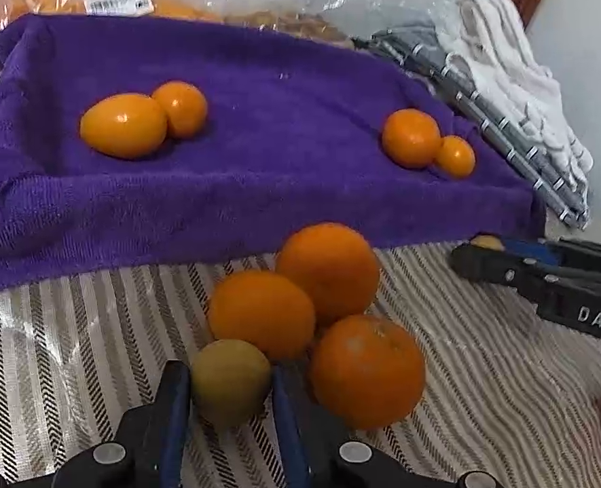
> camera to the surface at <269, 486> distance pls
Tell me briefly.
Somewhere near 113 millimetres.
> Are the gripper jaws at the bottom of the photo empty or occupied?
The jaws are occupied by a round, greenish-brown object.
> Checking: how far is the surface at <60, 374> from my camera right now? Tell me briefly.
About 111 millimetres from the camera.
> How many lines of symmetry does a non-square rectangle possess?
A non-square rectangle possesses two lines of symmetry.
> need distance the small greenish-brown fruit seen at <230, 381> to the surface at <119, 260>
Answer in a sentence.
It's about 68 millimetres.
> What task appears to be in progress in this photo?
Picking up and sorting fruit
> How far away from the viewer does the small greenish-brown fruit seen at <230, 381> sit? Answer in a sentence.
The small greenish-brown fruit seen at <230, 381> sits about 108 millimetres away.
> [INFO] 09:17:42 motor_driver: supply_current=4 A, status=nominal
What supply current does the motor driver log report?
4 A
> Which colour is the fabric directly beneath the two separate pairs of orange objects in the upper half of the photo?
Purple
